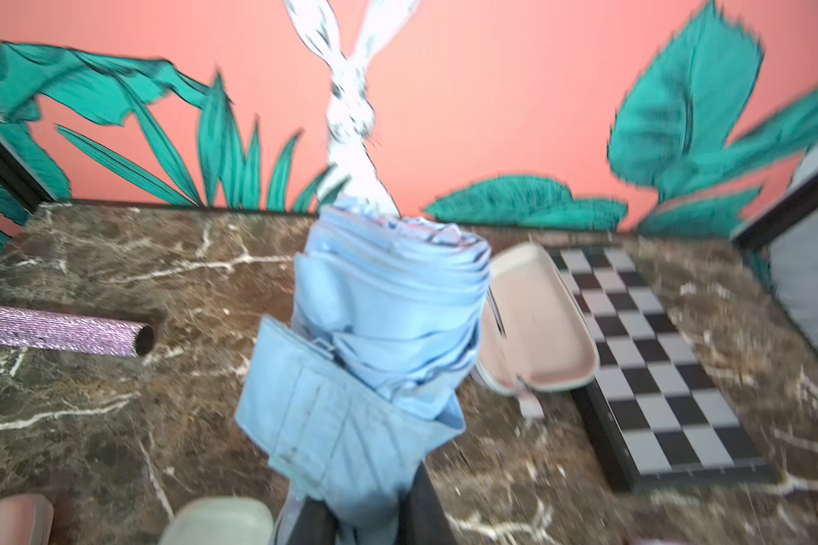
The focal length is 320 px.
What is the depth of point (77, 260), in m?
0.456
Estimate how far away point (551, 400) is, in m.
0.359
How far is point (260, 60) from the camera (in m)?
0.388
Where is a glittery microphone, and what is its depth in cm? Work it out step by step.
Location: (117, 339)
Edge pixels: (38, 347), (41, 311)
Apparent size = √((41 - 38)² + (347 - 311)²) = 36 px
True size ≈ 3.9 cm
Depth = focal length × true size / apparent size = 320 × 3.9 / 36 = 34.7 cm
